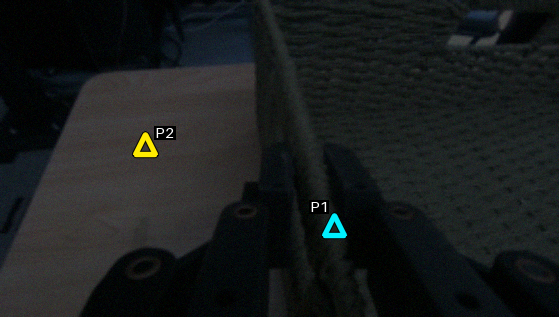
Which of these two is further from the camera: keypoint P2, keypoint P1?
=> Keypoint P2.
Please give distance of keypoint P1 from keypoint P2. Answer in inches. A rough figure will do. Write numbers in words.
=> Eight inches.
